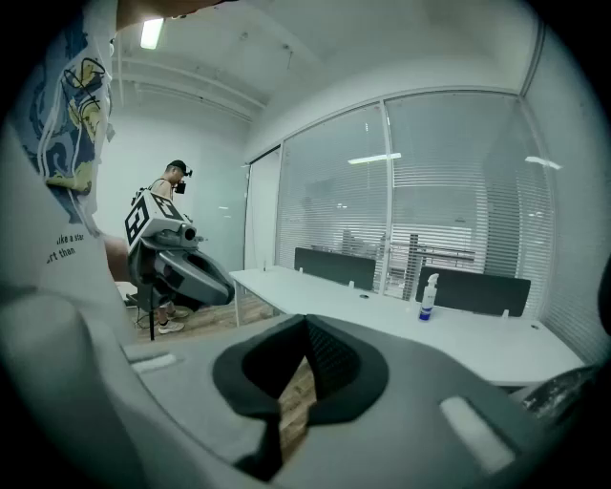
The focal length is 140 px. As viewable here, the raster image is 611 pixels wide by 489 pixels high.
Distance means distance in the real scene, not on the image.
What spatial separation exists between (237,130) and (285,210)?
7.716 ft

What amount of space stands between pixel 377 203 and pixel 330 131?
93.9 centimetres

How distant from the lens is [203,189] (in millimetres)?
2148

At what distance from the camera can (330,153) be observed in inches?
50.36

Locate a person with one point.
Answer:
(176, 181)

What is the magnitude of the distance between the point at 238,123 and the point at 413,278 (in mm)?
3801

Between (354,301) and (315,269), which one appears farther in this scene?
(315,269)

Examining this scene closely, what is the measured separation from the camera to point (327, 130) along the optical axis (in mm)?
1286

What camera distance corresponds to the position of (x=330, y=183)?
4.241 feet

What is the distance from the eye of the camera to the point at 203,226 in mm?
2197

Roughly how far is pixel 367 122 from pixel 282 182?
1183 millimetres

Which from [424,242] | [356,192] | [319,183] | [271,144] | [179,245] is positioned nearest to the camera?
[179,245]

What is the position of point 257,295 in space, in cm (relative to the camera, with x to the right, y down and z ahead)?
(-34.1, 36.9, 95.4)

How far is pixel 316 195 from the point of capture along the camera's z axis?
1408 millimetres

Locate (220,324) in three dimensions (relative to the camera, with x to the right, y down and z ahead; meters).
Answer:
(-1.148, 1.087, 1.618)

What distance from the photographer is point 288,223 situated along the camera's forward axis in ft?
5.53

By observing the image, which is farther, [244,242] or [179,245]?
[244,242]

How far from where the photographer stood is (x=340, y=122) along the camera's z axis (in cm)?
118.2
